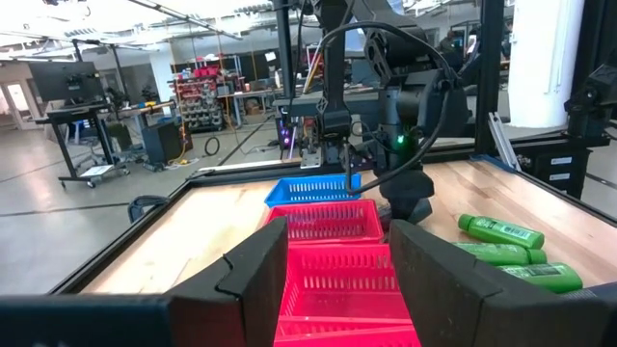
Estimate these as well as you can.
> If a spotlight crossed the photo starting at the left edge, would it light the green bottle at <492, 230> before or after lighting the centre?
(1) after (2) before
1
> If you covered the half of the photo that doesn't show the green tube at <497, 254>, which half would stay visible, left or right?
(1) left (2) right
2
